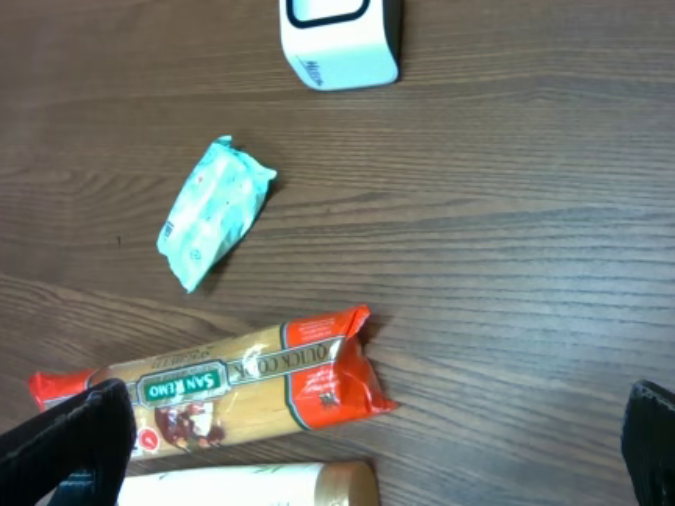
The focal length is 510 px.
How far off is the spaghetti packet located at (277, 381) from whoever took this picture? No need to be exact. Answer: 0.36 metres.
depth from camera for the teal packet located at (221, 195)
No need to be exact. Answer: 0.44 metres.
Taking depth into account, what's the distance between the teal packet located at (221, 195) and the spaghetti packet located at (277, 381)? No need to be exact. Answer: 0.17 metres.
